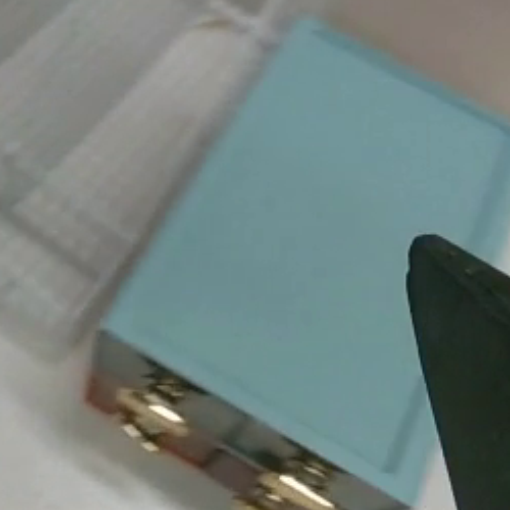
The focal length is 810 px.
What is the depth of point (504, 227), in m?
0.433
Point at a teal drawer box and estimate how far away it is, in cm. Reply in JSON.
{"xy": [253, 351], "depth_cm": 37.8}
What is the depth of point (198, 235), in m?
0.404
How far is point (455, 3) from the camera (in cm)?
58.9
